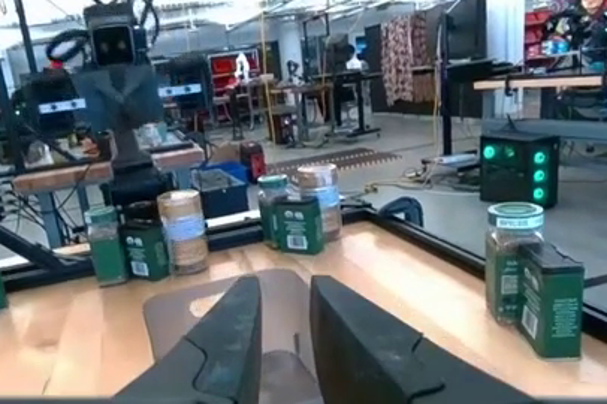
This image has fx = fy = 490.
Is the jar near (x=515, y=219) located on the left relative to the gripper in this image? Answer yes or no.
No.
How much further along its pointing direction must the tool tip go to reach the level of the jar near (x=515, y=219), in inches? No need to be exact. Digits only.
12
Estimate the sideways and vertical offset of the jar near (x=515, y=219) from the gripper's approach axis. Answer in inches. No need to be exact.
10 right, 4 down
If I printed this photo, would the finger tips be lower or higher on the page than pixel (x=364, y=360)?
Higher.
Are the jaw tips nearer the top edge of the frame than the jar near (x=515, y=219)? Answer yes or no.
No.
